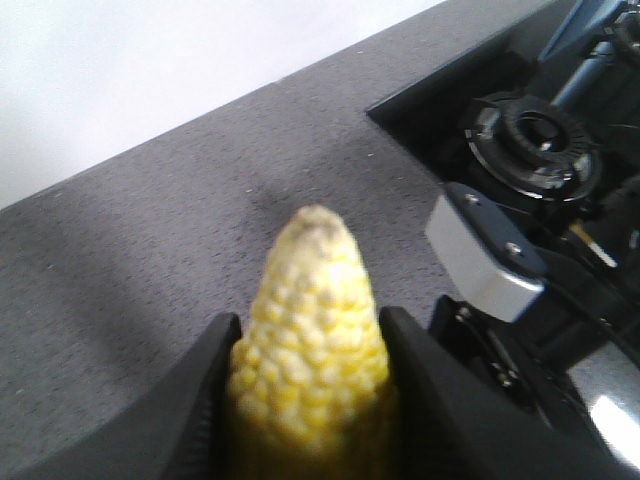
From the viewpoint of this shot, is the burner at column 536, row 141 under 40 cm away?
no

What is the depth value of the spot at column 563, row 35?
about 79.5 cm

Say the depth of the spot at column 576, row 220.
about 26.3 cm

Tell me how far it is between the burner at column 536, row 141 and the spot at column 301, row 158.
about 28.3 cm

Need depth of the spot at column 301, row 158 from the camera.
about 55.5 cm

